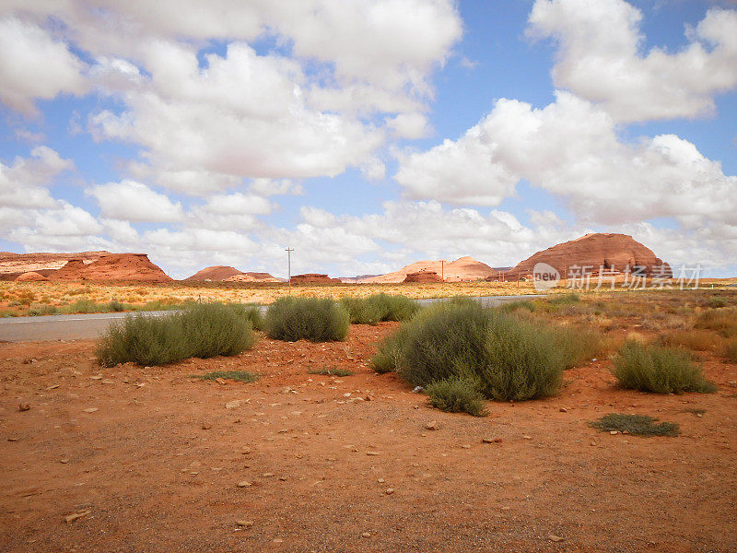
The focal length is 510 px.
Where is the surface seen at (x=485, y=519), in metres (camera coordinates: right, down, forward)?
(0.88, 1.81, 3.82)

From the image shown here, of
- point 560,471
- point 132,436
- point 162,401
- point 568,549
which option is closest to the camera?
point 568,549

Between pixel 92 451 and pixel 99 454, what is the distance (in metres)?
0.21

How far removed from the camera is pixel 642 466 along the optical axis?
5.12 metres

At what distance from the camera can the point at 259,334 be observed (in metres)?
15.5

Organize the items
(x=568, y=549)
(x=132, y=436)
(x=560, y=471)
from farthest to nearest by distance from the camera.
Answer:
1. (x=132, y=436)
2. (x=560, y=471)
3. (x=568, y=549)

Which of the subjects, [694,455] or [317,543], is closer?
[317,543]

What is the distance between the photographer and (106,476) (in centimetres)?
489

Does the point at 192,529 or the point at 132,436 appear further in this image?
the point at 132,436

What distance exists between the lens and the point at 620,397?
8961 millimetres

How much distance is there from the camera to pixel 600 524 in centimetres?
375

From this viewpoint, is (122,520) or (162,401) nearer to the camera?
(122,520)

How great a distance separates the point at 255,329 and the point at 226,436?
449 inches

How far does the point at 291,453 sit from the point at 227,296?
44932mm

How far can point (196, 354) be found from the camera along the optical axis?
1227 centimetres

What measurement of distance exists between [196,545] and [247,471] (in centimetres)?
143

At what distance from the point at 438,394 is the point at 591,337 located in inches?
291

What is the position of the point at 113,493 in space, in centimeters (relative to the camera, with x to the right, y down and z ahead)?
(-221, 189, 445)

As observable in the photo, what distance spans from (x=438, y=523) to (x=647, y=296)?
4369cm

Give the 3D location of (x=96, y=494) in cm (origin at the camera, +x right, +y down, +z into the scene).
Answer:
(-236, 189, 444)

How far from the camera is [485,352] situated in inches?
348

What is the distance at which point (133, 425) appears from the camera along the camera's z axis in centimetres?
677

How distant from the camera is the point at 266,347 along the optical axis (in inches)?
559
